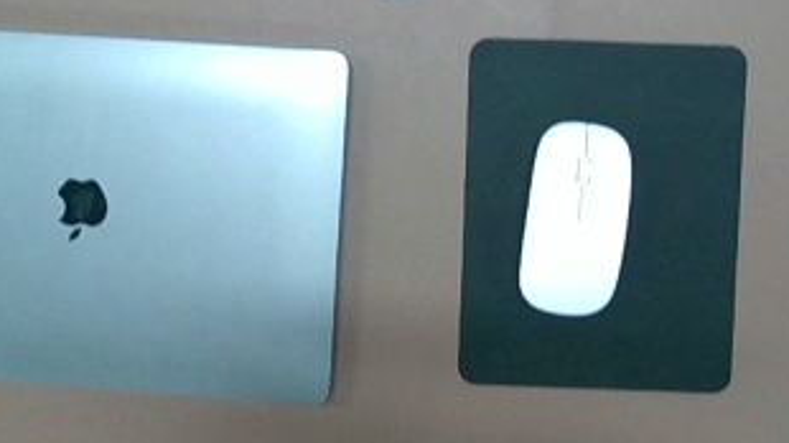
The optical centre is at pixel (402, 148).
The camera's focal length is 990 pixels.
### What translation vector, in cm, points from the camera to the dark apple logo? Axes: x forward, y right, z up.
(58.9, -19.1, -3.1)

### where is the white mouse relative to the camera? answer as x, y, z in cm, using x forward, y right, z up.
(58.7, 10.5, -4.1)

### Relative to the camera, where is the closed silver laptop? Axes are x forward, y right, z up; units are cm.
(59.0, -14.1, -8.7)

